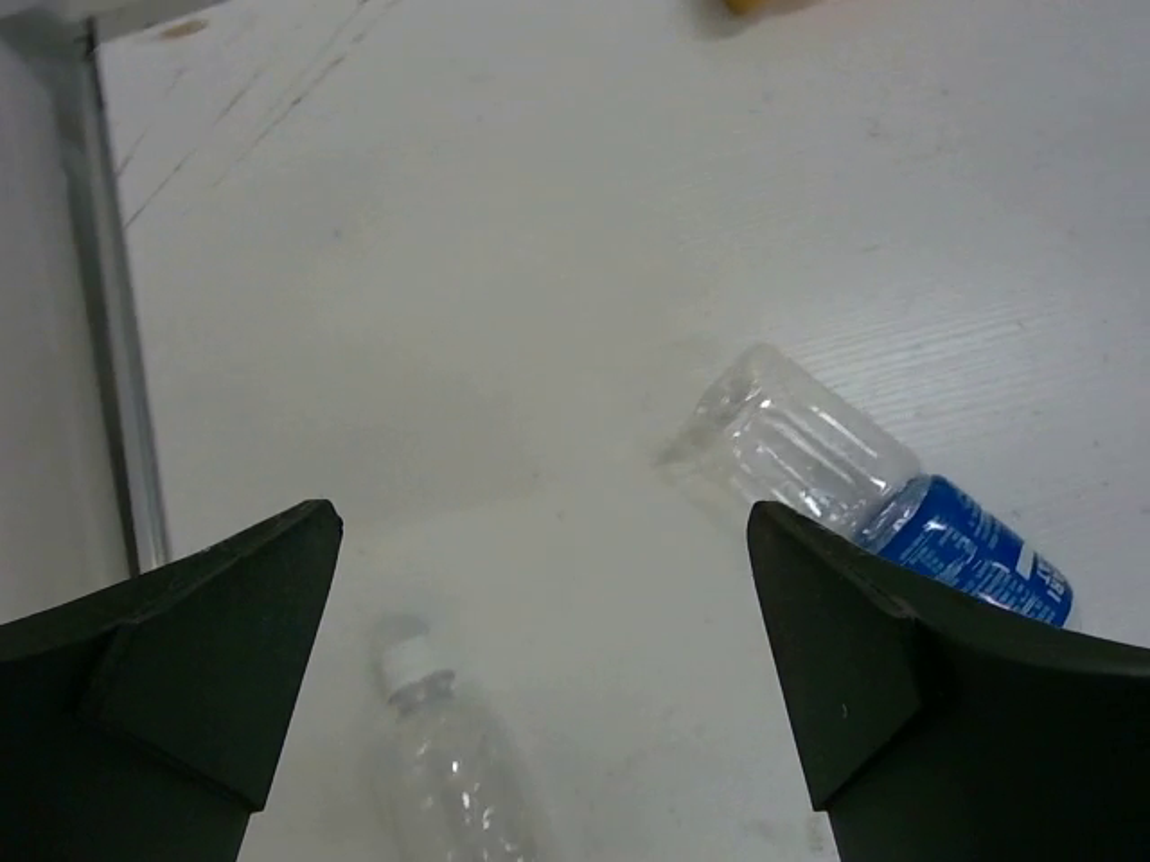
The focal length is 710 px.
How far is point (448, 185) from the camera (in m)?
0.391
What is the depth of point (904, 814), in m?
0.083
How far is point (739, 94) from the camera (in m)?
0.383
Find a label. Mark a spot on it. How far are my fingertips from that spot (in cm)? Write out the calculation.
Where the fingertips would meet: pixel (552, 517), depth ≈ 14.9 cm
Label: pixel (953, 539), depth ≈ 27.4 cm
Ahead = object depth − fingertip depth = 27.4 − 14.9 = 12.5 cm
Right of the fingertips ≈ 15.2 cm
Down from the fingertips ≈ 2.2 cm
Distance = √(ahead² + right² + down²) = √(12.5² + 15.2² + 2.2²) = 19.8 cm
